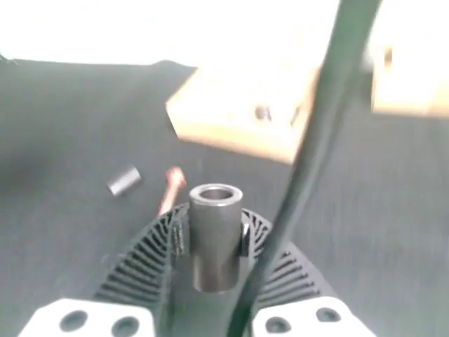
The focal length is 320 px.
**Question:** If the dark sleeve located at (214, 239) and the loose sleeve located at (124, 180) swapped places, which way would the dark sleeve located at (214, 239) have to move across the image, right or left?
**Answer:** left

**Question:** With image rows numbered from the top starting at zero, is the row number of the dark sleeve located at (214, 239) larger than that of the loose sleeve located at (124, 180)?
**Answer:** yes

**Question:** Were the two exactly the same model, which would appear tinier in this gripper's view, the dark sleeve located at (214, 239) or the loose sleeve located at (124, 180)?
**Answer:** the loose sleeve

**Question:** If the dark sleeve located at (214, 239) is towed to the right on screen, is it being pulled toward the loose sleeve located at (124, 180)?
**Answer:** no

